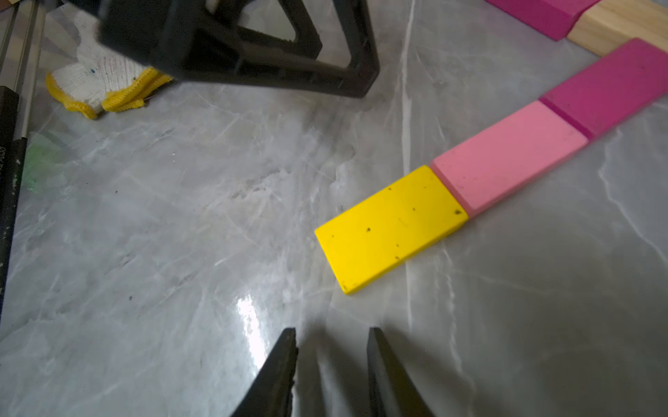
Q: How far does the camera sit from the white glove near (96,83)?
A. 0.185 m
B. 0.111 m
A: A
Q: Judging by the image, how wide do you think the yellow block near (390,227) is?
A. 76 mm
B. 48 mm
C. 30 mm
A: C
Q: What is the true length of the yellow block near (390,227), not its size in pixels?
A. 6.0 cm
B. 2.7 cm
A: A
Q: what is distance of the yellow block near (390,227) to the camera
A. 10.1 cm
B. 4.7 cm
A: A
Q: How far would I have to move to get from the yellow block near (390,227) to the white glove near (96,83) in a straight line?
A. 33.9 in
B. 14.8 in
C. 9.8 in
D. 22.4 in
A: C
